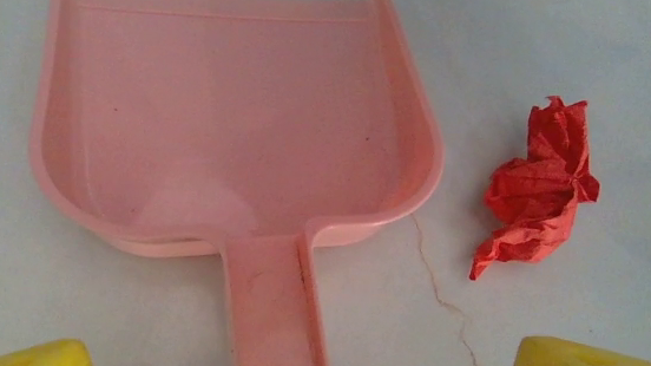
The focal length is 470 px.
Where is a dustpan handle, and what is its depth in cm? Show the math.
Pixel: (275, 319)
Edge pixels: (234, 360), (325, 353)
Span in the image = sqrt((325 - 234)**2 + (360 - 353)**2) = 91 px
Real span ~ 2.4 cm
Depth = focal length * real span / span in the image = 470 * 2.4 / 91 = 12.4 cm
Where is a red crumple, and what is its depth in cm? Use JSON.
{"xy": [537, 190], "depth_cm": 17.5}
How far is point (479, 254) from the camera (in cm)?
17.4
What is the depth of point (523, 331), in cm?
17.7
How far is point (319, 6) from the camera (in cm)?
21.9
